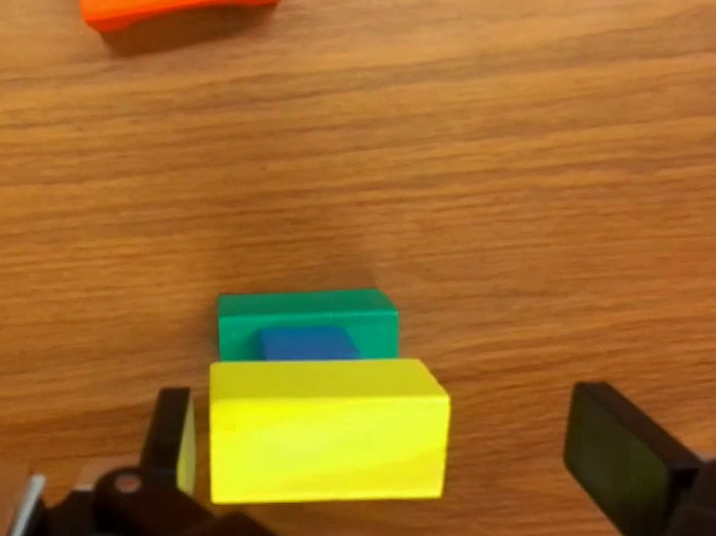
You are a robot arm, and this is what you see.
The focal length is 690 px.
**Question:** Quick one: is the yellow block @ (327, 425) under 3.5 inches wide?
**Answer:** yep

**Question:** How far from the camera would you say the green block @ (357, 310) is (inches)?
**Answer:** 9 inches

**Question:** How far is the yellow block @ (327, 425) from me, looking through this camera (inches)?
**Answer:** 7 inches

